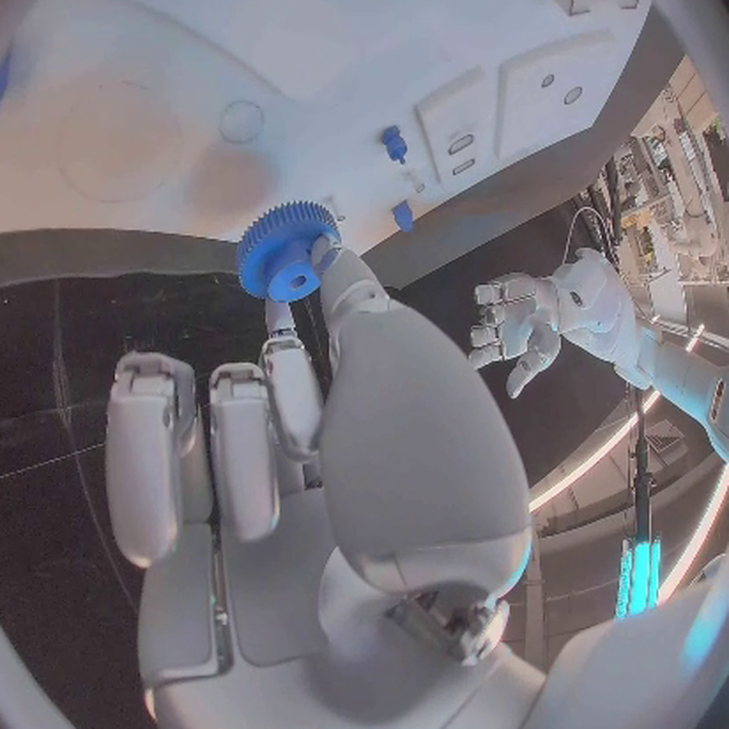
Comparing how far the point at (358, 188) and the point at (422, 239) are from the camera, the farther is the point at (422, 239).
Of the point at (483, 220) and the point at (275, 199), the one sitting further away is the point at (483, 220).
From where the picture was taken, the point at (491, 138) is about 162 mm away.
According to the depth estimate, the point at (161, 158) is 73 mm from the camera.
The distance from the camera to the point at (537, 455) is 1072 mm.
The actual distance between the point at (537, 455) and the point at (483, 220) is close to 1144 mm.
